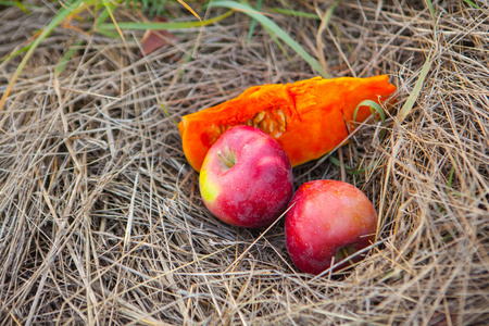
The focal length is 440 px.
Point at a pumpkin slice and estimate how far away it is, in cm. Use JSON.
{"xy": [287, 116], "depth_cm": 35.1}
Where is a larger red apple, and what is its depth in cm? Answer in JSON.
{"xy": [246, 178], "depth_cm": 30.9}
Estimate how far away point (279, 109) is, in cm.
35.1
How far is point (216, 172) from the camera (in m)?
0.325
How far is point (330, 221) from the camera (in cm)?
28.9
